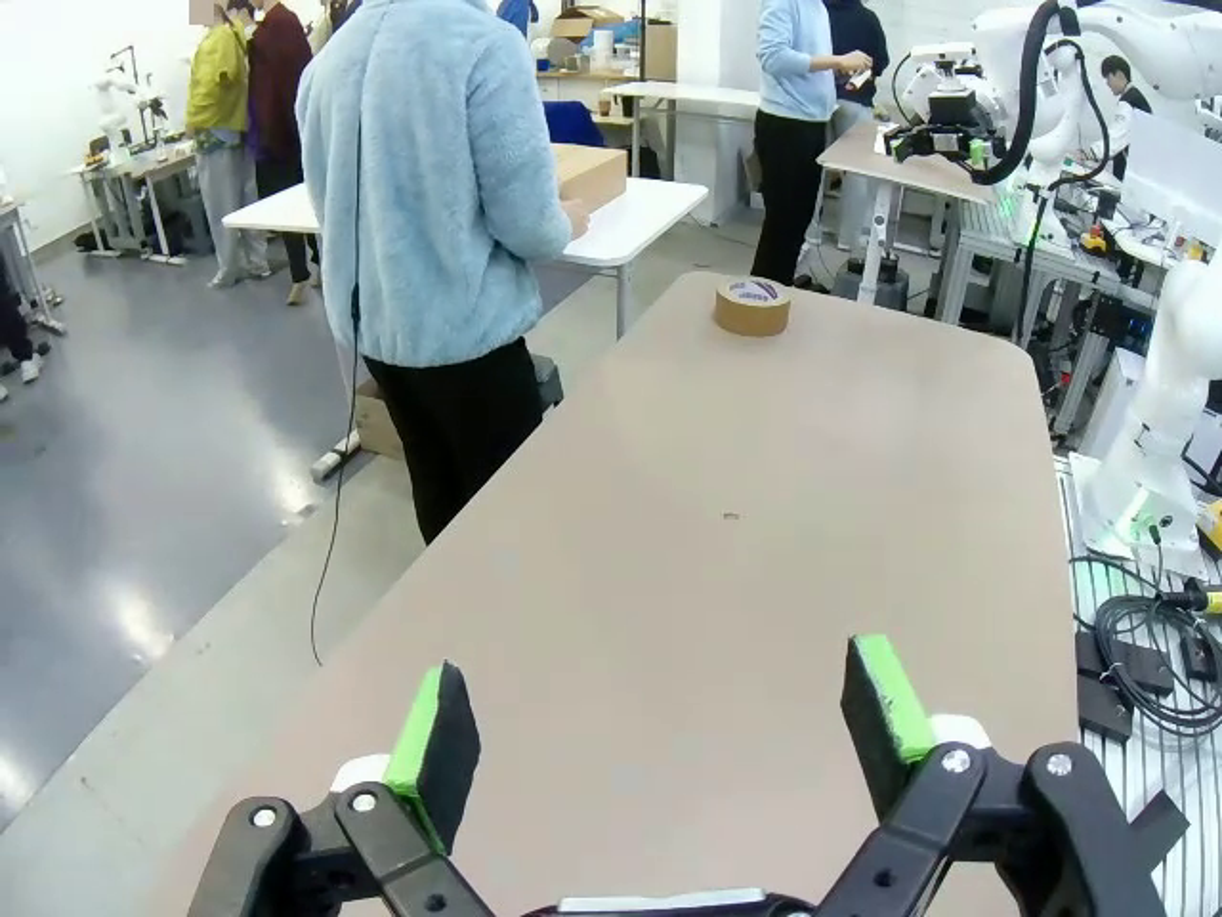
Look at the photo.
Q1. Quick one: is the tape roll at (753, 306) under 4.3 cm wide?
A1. No.

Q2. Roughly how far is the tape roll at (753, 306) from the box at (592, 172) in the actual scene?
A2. Close to 63.9 cm.

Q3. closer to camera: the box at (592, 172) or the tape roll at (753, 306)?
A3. The tape roll is the nearer one.

